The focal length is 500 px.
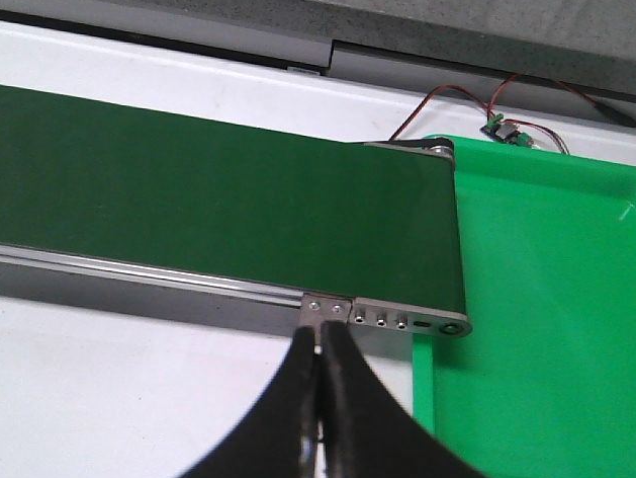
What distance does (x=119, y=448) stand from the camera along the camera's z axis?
316 millimetres

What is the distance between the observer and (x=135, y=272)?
1.058ft

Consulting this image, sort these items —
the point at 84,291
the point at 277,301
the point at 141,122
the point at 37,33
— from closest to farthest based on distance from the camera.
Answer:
1. the point at 277,301
2. the point at 84,291
3. the point at 141,122
4. the point at 37,33

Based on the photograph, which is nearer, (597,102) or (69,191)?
(69,191)

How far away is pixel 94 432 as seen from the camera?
320 mm

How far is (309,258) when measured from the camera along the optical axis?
0.34 m

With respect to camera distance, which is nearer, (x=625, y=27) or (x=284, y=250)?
(x=284, y=250)

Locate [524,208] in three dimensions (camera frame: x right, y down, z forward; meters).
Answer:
(0.199, -0.030, 0.484)

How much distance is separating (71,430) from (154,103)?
324 millimetres

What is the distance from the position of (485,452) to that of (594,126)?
0.42 m

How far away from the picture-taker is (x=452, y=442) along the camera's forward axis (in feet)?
1.12

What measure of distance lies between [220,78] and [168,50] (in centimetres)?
7.7

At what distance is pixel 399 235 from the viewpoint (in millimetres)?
361

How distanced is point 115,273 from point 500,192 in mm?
360

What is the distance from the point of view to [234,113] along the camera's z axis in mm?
518

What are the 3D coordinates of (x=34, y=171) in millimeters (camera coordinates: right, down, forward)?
(-199, -47, 352)

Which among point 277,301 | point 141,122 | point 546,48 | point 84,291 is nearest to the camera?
point 277,301

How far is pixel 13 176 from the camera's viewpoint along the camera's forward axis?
348 mm

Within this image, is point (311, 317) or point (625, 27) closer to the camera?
point (311, 317)

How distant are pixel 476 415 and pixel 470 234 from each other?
0.17 meters

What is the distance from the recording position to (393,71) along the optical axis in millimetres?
567

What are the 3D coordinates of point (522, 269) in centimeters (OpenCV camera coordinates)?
(17.8, 2.7, 43.7)

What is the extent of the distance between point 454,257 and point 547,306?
119 millimetres
